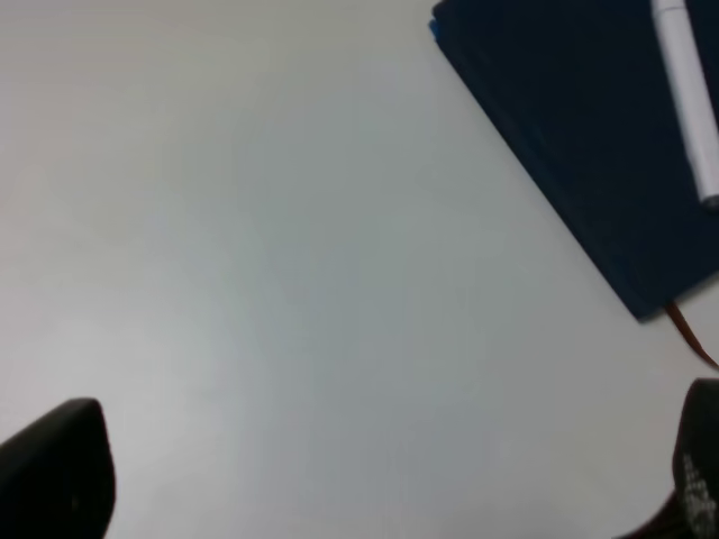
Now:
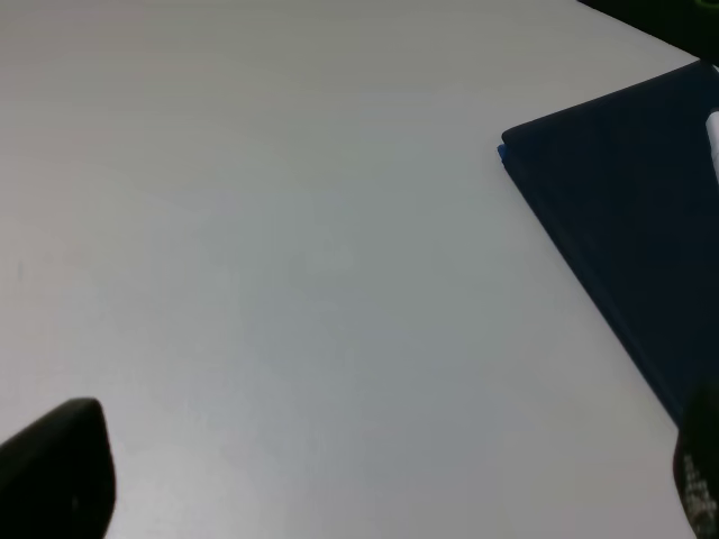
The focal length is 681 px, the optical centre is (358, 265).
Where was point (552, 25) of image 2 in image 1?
out of view
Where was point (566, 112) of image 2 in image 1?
out of view
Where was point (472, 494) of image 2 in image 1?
[439, 405]
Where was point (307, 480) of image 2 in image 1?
[279, 414]
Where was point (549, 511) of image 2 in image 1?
[513, 411]
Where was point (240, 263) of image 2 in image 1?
[174, 196]
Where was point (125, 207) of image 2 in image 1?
[34, 146]
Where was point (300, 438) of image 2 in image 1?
[266, 374]
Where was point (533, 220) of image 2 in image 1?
[476, 112]
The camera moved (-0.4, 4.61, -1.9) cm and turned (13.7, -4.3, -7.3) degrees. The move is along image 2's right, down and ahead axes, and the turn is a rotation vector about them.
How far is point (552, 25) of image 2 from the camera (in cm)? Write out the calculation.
Match in image 1: out of view, so can't triangulate
Depth by eye ≈ 52.0 cm
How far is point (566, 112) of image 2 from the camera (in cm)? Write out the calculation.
Match in image 1: out of view, so can't triangulate
Depth by eye ≈ 45.2 cm
